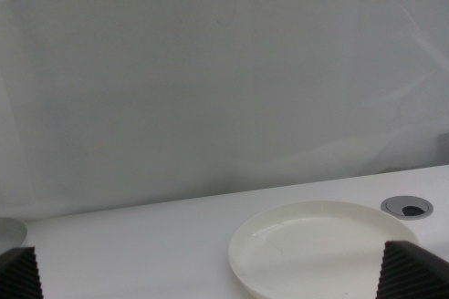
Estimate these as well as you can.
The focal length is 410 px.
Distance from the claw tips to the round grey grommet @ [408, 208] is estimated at 449 mm.
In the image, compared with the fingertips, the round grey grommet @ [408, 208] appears higher.
